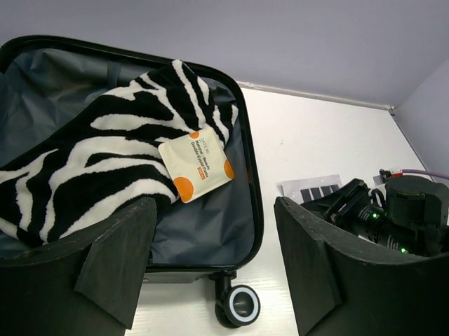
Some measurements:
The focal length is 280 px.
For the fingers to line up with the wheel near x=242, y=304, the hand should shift 2.8 centimetres to the right.
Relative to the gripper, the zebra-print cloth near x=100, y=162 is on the left.
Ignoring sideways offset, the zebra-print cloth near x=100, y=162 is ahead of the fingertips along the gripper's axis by 16.5 centimetres.
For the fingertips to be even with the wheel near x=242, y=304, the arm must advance 1.6 centimetres.
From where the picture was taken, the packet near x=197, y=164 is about 44.2 centimetres away.
